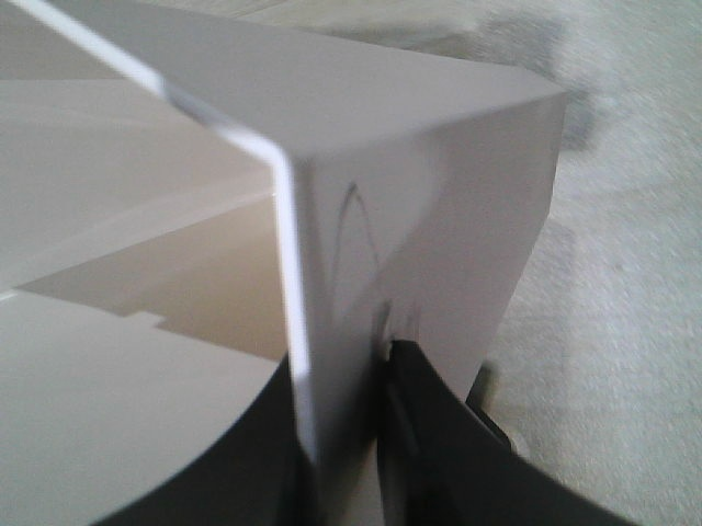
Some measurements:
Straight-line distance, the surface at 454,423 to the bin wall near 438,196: five centimetres.
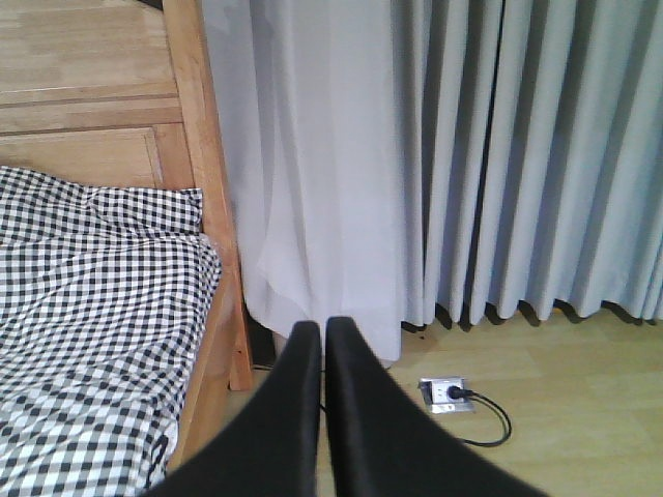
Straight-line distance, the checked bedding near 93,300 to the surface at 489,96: ninety-nine centimetres.
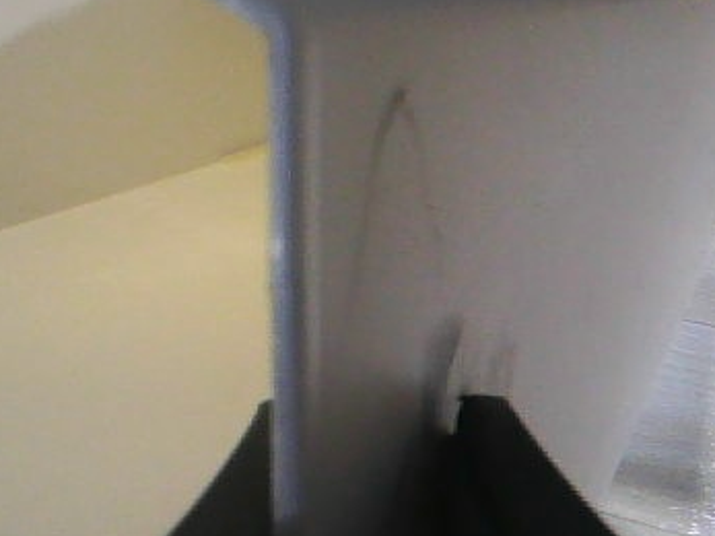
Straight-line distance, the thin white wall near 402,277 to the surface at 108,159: forty centimetres.
